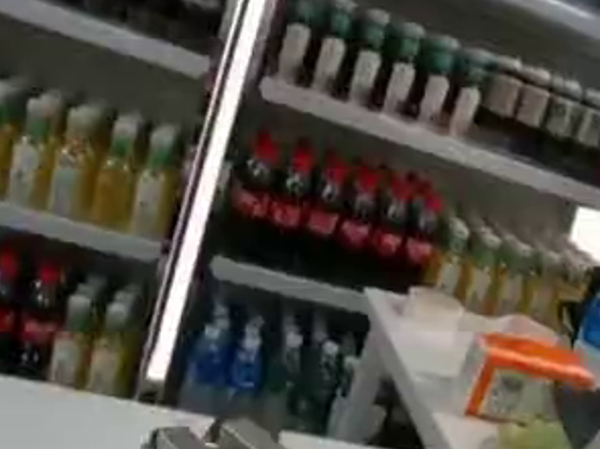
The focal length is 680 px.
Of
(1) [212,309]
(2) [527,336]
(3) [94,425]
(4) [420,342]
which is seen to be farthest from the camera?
(1) [212,309]

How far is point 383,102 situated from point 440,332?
0.514 metres

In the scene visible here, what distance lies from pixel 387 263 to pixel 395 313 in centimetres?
29.6

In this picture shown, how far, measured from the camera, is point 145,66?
1.633 meters

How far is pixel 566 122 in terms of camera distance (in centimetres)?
139.3

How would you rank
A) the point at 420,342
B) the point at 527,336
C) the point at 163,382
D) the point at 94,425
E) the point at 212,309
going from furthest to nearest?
1. the point at 212,309
2. the point at 163,382
3. the point at 420,342
4. the point at 527,336
5. the point at 94,425

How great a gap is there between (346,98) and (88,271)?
655 millimetres

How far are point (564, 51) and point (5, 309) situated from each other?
53.59 inches

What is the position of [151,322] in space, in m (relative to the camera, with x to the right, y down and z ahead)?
(-0.262, 0.178, 1.264)

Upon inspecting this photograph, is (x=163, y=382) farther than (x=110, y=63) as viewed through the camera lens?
No

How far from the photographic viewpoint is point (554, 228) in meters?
1.771

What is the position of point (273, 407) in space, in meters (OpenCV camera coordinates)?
(-0.052, 0.385, 1.424)

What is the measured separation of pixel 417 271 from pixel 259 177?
1.270ft

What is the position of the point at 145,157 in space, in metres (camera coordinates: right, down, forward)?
(-0.288, -0.126, 1.358)

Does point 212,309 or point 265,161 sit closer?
point 265,161

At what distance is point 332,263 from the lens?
1.406 meters

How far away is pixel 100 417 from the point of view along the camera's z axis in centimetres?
58.0

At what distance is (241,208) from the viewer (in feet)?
4.408

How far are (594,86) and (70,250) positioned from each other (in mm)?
1331

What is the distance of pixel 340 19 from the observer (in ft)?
4.341

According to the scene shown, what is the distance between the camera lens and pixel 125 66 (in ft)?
5.334

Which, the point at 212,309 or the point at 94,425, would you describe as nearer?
the point at 94,425

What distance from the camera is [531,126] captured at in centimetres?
139.2
